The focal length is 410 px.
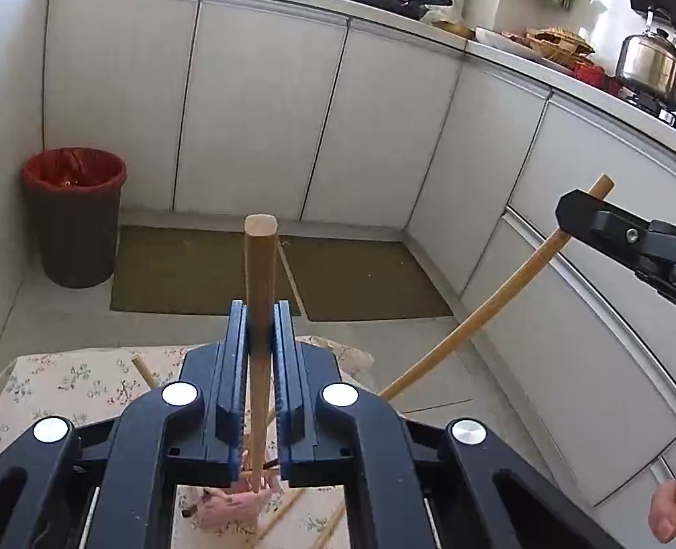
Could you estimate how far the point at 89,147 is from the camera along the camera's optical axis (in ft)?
3.12

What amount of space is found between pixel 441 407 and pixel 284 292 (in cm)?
53.6

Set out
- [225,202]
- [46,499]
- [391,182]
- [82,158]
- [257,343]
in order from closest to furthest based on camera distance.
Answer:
1. [46,499]
2. [257,343]
3. [82,158]
4. [225,202]
5. [391,182]

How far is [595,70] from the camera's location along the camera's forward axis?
1.02 meters

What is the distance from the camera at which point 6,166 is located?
666 millimetres

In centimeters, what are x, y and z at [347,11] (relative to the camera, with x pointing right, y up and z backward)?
(5.0, 68.5, -93.8)

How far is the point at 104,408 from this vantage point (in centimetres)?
44.9

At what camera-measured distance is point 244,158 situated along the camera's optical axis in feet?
3.71

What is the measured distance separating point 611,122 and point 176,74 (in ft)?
3.46

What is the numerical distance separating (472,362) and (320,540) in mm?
843

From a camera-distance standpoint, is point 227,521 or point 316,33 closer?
point 227,521

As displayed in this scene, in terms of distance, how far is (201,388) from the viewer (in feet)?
0.28

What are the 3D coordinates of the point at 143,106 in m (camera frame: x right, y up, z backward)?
(-0.501, 0.435, -0.933)

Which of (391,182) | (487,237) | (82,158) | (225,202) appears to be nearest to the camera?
(82,158)

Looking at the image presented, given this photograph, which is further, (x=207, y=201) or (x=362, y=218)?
(x=362, y=218)

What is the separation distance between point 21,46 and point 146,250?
0.67 m

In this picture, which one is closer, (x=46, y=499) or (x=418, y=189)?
(x=46, y=499)

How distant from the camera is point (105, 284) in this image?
0.96 m

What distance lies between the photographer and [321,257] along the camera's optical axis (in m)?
1.35

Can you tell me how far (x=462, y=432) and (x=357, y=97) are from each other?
1.17 m

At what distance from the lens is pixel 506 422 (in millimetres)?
986

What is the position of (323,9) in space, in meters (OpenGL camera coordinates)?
(-0.013, 0.684, -0.925)

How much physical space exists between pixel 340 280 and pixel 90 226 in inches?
29.28
